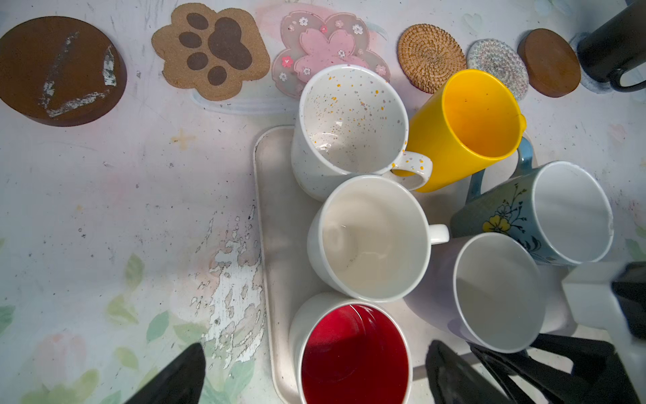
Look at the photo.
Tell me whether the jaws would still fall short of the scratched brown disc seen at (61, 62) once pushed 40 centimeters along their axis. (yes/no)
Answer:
no
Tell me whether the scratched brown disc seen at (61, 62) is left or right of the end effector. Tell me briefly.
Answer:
I'd say left.
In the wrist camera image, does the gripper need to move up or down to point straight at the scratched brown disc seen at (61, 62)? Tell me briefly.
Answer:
Up.
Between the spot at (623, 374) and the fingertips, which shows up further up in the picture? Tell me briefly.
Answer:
In the picture, the fingertips appear further up.
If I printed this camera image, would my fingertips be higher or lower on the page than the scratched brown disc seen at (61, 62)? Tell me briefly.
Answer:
The fingertips are lower in the camera image.
